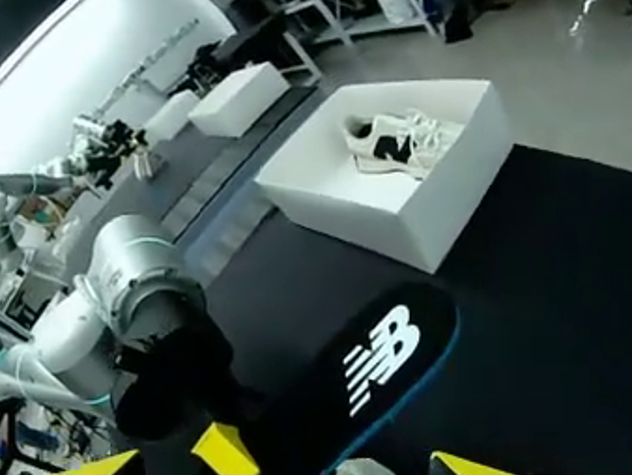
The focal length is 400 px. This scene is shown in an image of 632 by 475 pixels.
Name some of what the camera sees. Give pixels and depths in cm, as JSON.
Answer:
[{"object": "insole", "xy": [316, 419], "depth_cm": 51.4}]

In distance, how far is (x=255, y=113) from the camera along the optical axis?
1455 millimetres

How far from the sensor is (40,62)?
330.7 centimetres

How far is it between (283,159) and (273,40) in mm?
3016

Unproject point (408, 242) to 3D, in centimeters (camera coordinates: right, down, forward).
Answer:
(12.6, 0.4, 52.9)

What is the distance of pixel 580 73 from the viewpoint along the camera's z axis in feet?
5.911

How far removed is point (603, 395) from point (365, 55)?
3.706 meters

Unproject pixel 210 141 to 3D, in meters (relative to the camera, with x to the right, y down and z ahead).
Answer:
(-0.451, -0.436, 1.655)

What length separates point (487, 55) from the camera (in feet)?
7.876

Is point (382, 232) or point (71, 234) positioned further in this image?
point (71, 234)

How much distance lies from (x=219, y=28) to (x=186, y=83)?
128.5 cm

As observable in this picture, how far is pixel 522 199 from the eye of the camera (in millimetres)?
560

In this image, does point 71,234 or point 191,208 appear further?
point 71,234

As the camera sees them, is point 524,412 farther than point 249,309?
No

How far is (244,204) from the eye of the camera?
104.5 centimetres

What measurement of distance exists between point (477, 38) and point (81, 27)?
401.7cm

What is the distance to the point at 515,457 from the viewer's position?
34.2cm

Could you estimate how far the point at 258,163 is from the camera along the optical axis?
130.6cm
